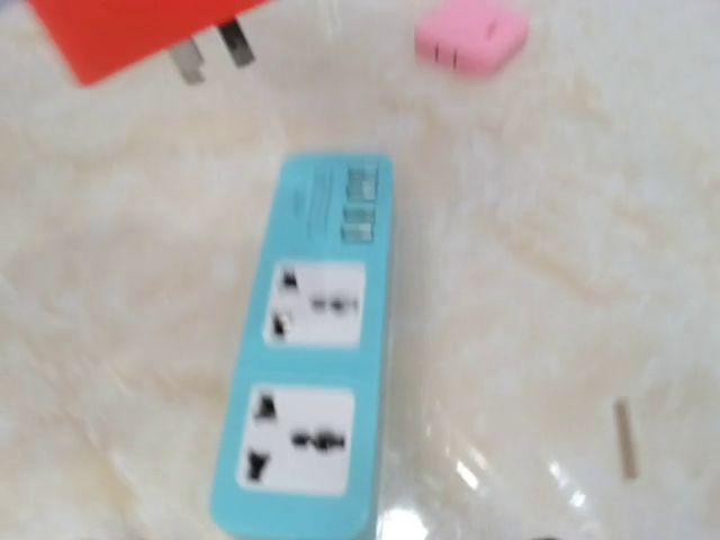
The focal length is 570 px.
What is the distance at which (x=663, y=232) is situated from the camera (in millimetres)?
248

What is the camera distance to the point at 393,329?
22.8 cm

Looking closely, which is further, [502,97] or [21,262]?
[502,97]

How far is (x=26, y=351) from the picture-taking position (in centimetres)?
23.1

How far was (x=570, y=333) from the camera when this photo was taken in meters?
0.22

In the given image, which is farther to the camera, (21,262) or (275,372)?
(21,262)

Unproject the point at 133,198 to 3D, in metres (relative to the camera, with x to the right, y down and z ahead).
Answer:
(-0.113, -0.037, 0.282)

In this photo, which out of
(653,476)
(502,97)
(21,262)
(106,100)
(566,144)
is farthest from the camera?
(106,100)

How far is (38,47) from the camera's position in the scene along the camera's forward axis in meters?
0.39

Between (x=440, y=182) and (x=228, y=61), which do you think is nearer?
(x=440, y=182)

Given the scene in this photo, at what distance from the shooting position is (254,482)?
6.45 inches

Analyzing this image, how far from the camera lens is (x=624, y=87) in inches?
12.35

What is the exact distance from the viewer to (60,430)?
0.685ft

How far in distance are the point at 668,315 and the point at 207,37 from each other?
0.33 meters

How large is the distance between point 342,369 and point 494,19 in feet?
0.84

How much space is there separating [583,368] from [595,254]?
5.8 cm

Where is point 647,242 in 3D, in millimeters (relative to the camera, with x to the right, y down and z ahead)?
(134, -13, 245)

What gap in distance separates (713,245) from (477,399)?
14.0 centimetres

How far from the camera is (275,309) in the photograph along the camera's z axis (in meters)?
0.20

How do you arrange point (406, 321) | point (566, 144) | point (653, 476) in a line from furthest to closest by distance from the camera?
point (566, 144)
point (406, 321)
point (653, 476)

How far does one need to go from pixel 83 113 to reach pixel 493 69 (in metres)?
0.25

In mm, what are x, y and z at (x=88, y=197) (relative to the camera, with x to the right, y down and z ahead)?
(-140, -39, 285)

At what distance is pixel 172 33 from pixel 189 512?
15.6cm
